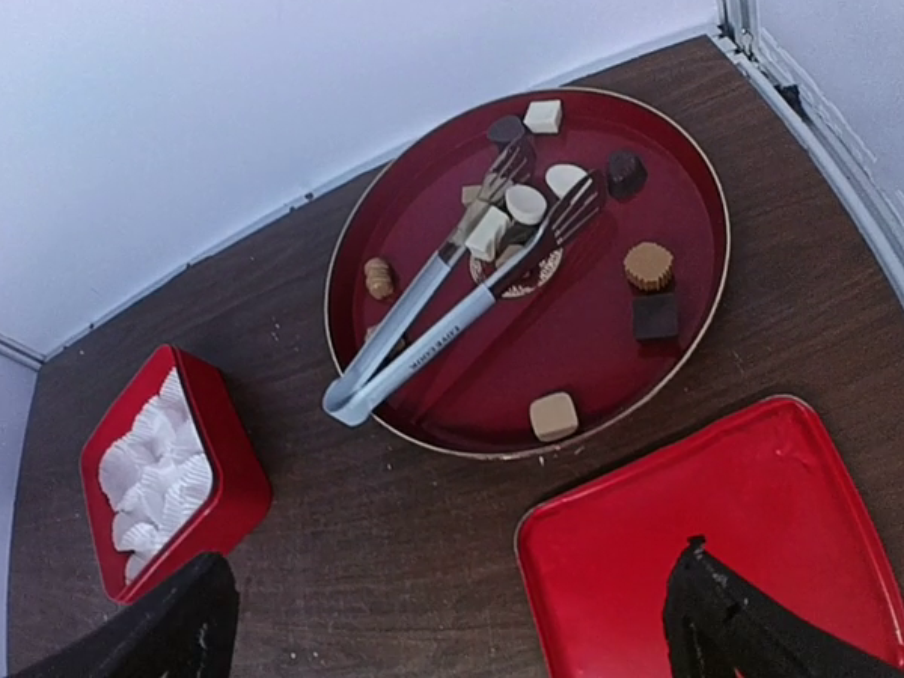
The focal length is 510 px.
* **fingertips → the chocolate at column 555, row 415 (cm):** 20.8
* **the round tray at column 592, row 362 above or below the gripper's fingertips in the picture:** above
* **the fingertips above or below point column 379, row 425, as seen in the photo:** below
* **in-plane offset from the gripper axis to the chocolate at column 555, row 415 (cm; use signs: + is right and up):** (6.4, -8.3)
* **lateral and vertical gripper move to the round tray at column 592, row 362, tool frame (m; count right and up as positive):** (0.091, -0.062)
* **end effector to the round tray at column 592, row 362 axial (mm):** 204
